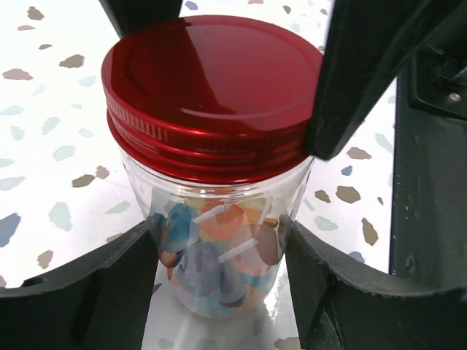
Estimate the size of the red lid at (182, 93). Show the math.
Real size ≈ 4.9 cm
Endpoints: (103, 81), (311, 114)
Apparent size = sqrt((311 - 103)^2 + (114 - 81)^2) = 211 px
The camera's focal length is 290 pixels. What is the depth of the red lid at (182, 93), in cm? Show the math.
Depth = focal length * real size / apparent size = 290 * 4.9 / 211 = 6.7 cm
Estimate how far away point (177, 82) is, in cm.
7.0
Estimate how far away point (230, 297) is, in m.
0.121
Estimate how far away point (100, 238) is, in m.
0.170
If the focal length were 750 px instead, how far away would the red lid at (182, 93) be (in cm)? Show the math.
Depth = focal length * real size / apparent size = 750 * 4.9 / 211 = 17.4 cm
